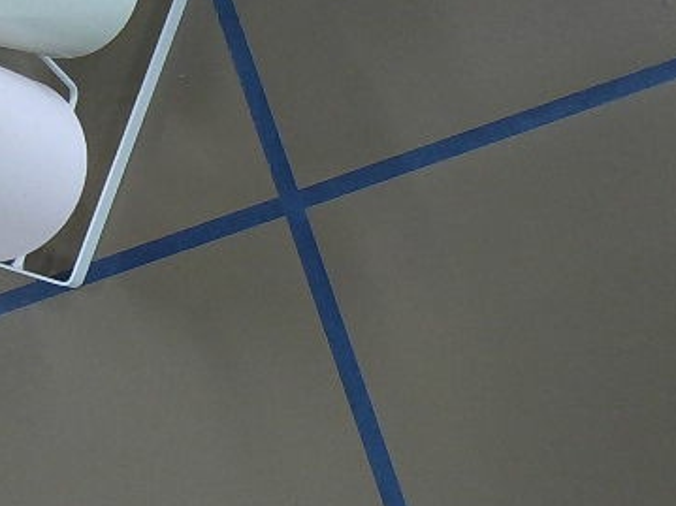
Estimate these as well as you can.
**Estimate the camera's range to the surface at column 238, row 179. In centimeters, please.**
It's 43 cm away.

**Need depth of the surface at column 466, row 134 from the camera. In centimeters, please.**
It's roughly 43 cm from the lens.

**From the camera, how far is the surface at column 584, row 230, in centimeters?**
The camera is 42 cm from the surface at column 584, row 230.

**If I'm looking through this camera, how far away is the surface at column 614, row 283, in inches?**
Roughly 16 in.

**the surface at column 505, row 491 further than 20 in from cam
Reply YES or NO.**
NO.

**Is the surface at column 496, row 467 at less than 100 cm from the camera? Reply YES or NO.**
YES.

